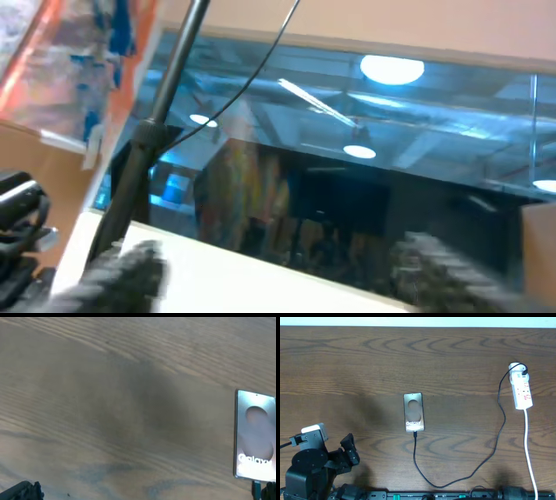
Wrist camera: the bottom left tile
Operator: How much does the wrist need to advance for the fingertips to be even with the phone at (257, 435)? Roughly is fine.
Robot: 12 in
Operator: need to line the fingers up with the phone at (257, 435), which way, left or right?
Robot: Right
